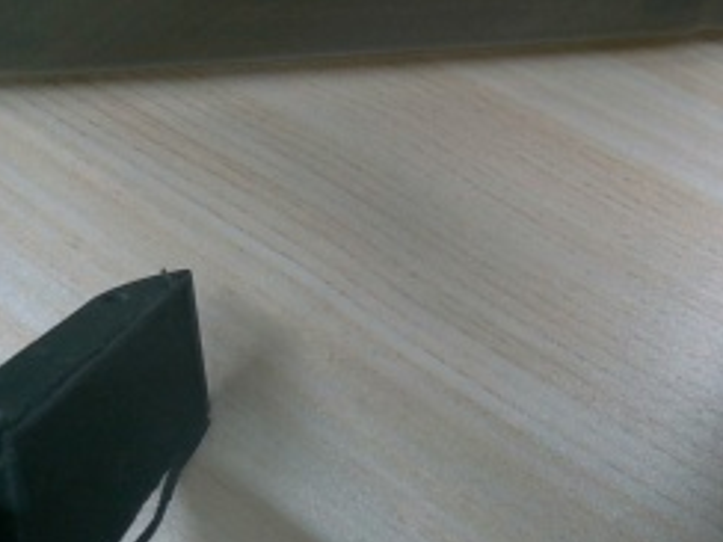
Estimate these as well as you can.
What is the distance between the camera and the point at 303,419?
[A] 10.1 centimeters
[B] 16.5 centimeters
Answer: A
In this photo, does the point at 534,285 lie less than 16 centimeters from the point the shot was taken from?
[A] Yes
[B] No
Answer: A
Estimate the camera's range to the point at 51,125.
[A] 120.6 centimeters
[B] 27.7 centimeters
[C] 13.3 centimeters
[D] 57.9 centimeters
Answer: C
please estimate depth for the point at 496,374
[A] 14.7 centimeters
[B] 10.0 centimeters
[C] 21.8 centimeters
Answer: B
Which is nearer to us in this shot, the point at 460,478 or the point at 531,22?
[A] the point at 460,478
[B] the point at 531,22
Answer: A
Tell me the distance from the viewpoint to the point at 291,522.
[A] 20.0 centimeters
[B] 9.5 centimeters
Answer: B
